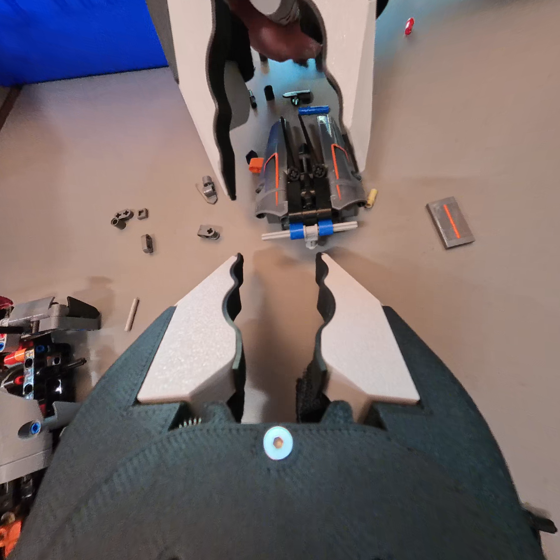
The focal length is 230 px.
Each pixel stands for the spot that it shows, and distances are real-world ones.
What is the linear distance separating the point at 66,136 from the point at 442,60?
13.81 inches

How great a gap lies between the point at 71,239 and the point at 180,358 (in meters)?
0.213

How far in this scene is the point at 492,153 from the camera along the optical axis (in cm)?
15.4

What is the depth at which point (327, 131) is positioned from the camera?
0.562 ft

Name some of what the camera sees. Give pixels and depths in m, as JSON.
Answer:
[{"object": "short axle", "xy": [131, 313], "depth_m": 0.174}, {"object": "dark grey Lego assembly", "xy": [306, 181], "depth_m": 0.148}, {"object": "tan table", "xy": [454, 333], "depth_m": 0.134}, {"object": "light grey axle", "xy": [309, 233], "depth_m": 0.136}]

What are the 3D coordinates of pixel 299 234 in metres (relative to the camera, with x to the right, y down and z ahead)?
(0.012, -0.026, 0.136)

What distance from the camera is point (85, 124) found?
0.242 meters

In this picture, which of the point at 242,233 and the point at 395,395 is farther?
the point at 242,233

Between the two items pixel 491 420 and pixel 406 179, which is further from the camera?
pixel 406 179

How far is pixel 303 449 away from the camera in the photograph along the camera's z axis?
48 mm

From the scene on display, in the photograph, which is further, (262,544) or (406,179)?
(406,179)

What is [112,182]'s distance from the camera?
0.214m

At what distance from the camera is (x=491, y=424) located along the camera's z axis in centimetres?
12.0

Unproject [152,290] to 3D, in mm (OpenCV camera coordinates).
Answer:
(-97, 8, 179)

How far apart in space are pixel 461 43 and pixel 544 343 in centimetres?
22.1

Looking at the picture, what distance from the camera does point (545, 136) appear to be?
15.0 cm

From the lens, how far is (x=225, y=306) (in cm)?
9.3
